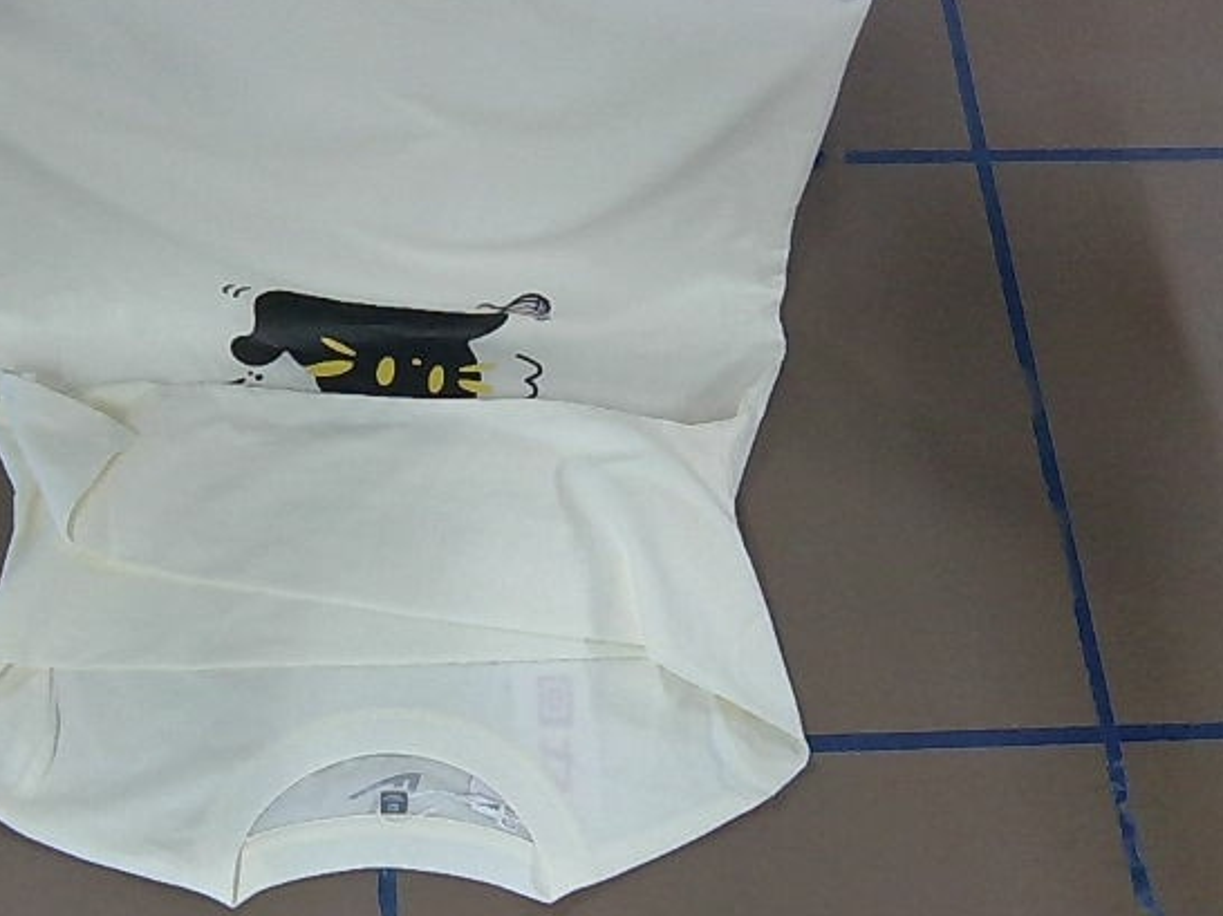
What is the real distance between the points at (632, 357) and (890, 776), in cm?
28.9
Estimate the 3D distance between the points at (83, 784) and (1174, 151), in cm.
80.0
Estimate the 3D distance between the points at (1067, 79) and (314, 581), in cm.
62.9
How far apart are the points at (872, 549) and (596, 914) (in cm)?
26.7
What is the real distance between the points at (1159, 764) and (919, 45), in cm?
51.7
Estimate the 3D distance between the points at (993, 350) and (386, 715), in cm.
44.3
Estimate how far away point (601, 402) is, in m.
0.899
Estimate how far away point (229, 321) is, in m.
0.930
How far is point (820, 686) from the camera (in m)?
0.856
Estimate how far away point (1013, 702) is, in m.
0.857
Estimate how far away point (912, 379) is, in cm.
94.6
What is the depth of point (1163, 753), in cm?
85.0
